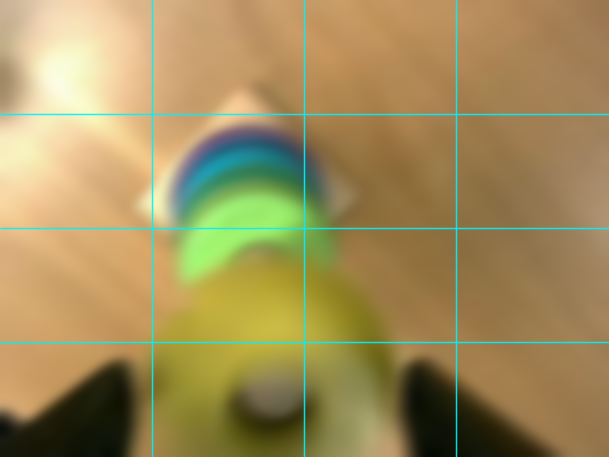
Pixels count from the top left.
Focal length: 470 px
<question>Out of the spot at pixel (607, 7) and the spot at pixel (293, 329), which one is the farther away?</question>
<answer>the spot at pixel (607, 7)</answer>
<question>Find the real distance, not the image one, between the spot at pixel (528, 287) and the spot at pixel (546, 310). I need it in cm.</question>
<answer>2.2 centimeters</answer>
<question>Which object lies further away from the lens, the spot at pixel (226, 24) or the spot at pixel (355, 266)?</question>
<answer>the spot at pixel (355, 266)</answer>
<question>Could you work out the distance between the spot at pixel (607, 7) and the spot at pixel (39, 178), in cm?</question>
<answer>32.4 centimeters</answer>
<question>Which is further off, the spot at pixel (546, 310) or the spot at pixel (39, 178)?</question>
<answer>the spot at pixel (546, 310)</answer>
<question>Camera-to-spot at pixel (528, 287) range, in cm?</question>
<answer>30.7 centimeters</answer>
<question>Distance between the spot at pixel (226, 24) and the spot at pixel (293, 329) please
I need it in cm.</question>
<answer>20.7 centimeters</answer>
